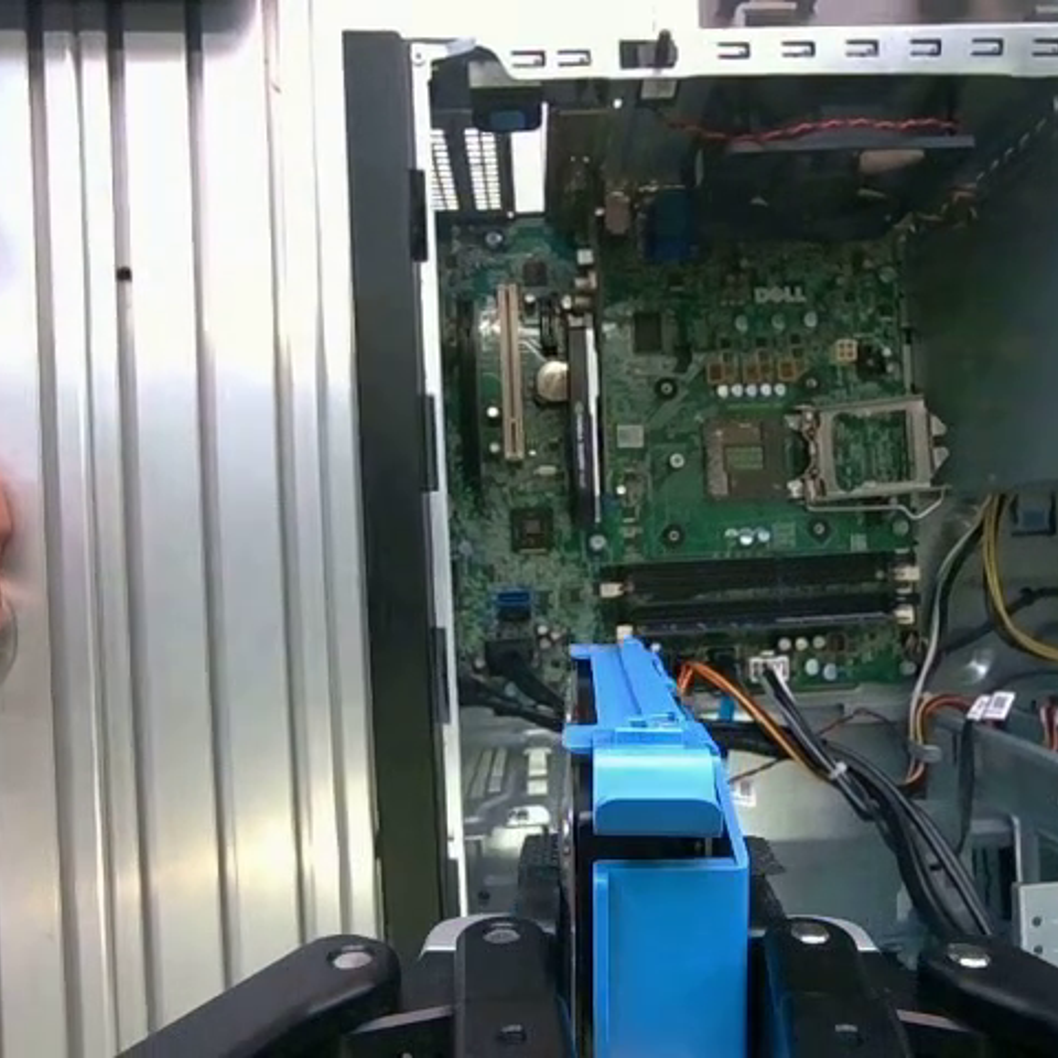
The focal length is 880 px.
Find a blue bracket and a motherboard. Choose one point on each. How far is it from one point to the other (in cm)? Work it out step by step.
Blue bracket: at (668, 913), depth: about 11.4 cm
Motherboard: at (693, 452), depth: about 44.5 cm
Difference across the image: about 10.4 cm
Depth difference = 44.5 - 11.4 = 33.1 cm
Distance = sqrt(difference across the image^2 + depth difference^2) = sqrt(10.4^2 + 33.1^2) = 34.7 cm
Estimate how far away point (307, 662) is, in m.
0.449
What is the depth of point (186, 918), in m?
0.443
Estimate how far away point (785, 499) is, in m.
0.446
